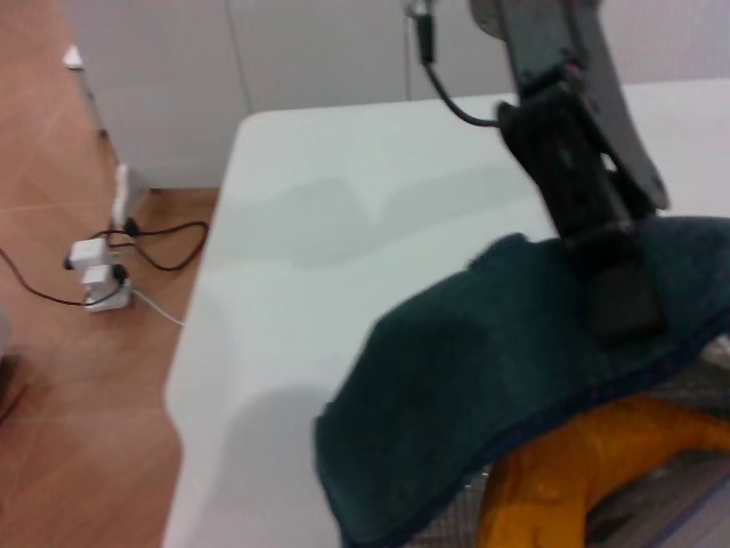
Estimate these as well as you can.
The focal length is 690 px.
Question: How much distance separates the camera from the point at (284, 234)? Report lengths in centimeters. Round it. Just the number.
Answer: 59

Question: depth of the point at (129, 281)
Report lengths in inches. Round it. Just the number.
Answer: 63

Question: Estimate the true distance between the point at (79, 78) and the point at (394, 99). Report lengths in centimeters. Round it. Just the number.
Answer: 103

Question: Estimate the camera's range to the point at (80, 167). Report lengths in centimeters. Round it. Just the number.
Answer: 205

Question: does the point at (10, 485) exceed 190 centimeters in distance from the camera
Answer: no

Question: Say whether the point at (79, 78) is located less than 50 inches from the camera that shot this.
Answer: no

